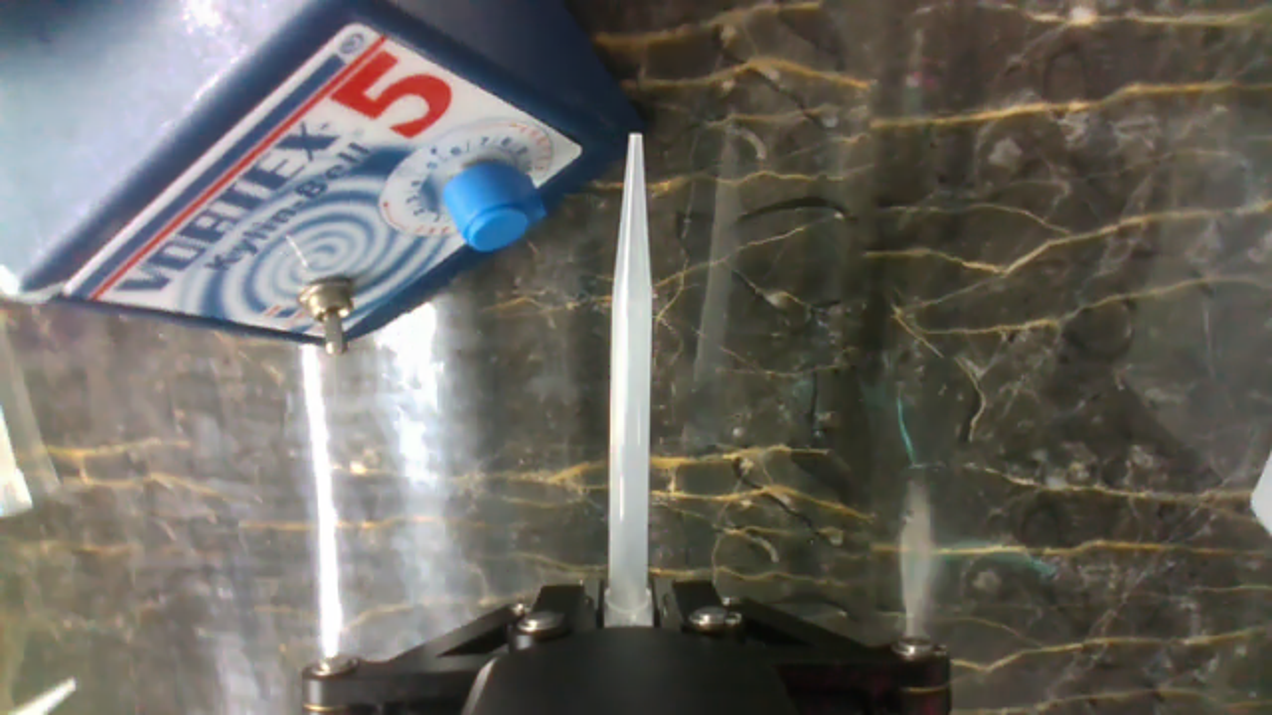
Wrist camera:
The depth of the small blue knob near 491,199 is 22.9 cm.
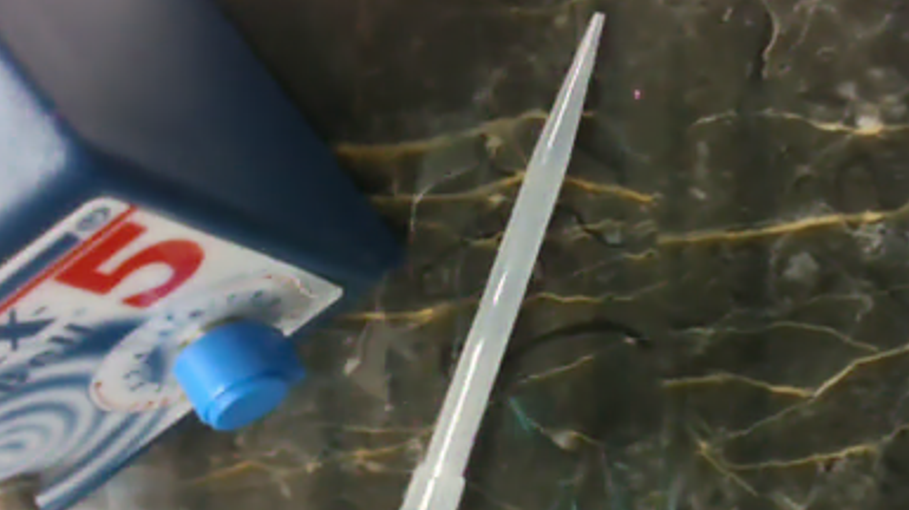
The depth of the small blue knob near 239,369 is 21.8 cm.
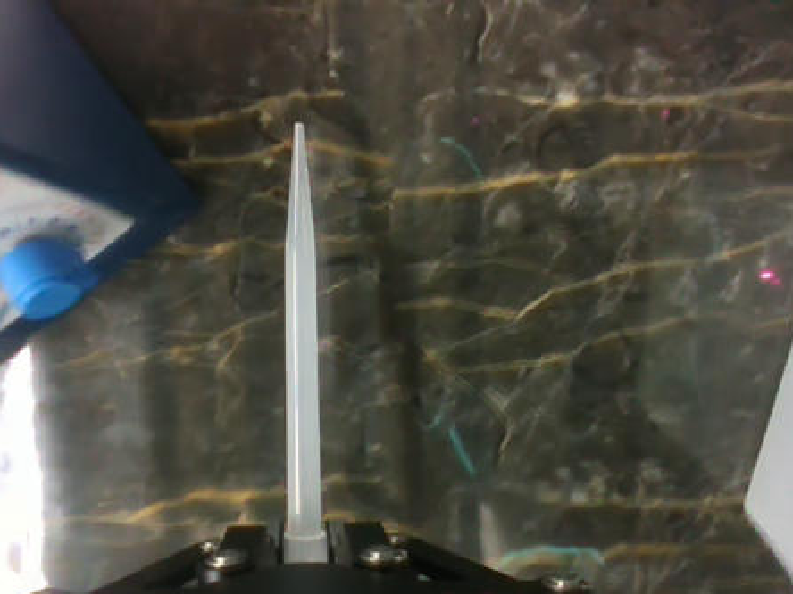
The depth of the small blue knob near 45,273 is 22.9 cm.
